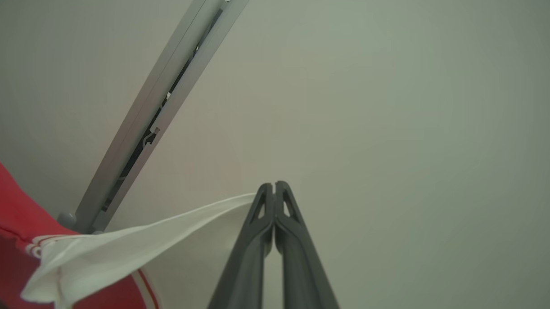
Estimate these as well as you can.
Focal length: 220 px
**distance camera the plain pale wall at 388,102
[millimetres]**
341 mm

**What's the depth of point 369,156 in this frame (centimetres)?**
35.3 cm

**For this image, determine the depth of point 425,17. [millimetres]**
321 mm

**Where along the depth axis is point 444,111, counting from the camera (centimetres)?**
32.9 cm

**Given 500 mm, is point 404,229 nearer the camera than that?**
Yes

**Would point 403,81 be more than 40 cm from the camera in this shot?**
No

